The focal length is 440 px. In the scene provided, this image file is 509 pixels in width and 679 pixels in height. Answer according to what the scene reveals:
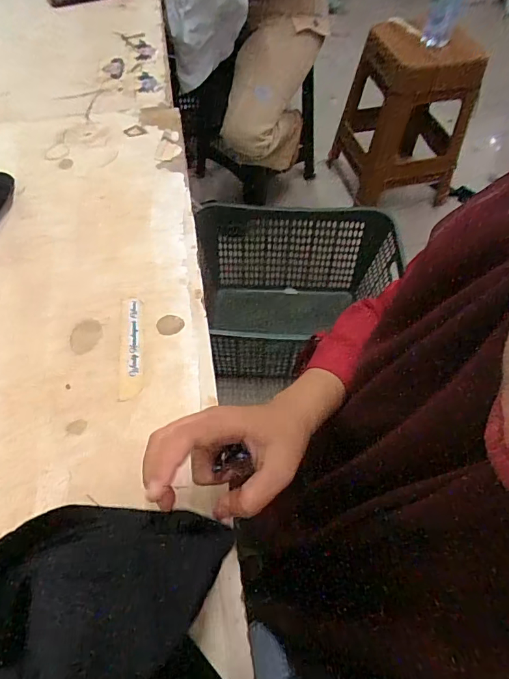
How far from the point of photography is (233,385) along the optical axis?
1.19 metres

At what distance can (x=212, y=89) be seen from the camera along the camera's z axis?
4.305 feet

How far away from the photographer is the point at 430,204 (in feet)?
5.19

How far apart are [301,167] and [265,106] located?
405mm

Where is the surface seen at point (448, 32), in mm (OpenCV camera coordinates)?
(509, -807, 1157)

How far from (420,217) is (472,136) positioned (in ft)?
1.52

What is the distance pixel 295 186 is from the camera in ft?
5.65

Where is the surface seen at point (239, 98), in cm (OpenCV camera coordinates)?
(-4.3, -70.7, 129.3)

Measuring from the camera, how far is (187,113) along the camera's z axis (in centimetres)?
138.4

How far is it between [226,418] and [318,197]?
1647mm

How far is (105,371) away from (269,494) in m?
0.21

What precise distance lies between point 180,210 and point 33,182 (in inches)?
7.62

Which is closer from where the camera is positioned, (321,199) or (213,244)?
(213,244)

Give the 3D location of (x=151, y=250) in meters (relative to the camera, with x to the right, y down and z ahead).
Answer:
(-0.115, -0.100, 0.494)

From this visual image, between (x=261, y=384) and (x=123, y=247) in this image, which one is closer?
(x=123, y=247)

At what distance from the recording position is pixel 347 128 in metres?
1.60

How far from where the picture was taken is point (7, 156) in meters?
0.57

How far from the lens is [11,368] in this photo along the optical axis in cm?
40.8

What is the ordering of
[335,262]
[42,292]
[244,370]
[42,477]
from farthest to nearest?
1. [335,262]
2. [244,370]
3. [42,292]
4. [42,477]

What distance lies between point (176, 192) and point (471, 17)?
108.2cm

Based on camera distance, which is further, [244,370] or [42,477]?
[244,370]

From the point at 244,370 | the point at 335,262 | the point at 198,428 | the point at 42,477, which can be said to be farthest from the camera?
the point at 335,262

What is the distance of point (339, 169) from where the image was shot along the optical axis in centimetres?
172.0
